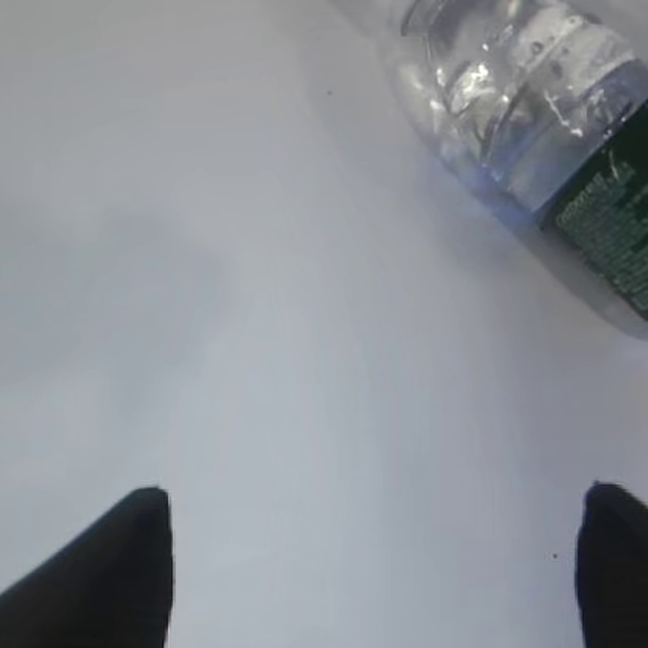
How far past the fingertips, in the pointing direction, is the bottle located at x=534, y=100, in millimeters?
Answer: 155 mm
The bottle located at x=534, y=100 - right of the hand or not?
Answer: yep
